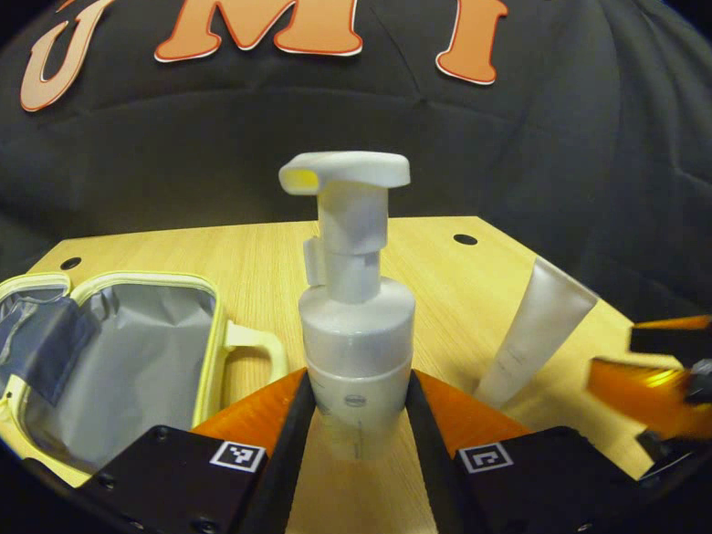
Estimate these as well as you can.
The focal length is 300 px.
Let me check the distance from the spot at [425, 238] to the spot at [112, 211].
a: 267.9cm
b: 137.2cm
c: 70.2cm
c
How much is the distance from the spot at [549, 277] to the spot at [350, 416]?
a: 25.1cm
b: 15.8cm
b
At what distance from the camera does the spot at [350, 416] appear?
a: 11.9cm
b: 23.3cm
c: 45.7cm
a
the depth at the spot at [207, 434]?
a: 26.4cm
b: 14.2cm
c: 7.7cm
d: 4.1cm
c
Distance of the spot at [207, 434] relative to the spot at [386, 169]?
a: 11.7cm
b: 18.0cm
a
